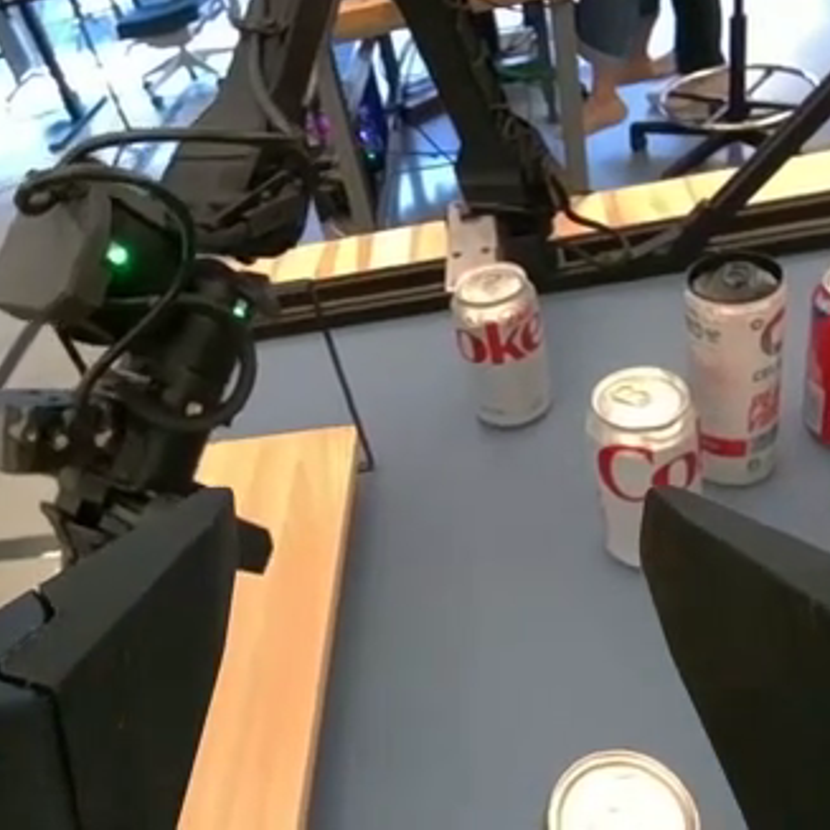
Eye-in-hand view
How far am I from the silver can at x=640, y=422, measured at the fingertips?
The fingertips are 39.5 centimetres from the silver can at x=640, y=422.
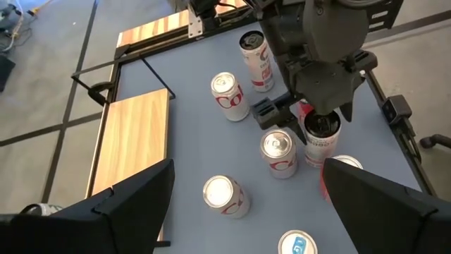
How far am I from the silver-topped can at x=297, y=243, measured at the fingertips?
The fingertips are 25.4 centimetres from the silver-topped can at x=297, y=243.
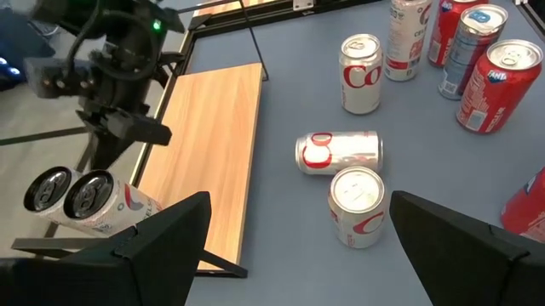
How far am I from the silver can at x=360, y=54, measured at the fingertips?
The fingertips are 36.2 centimetres from the silver can at x=360, y=54.
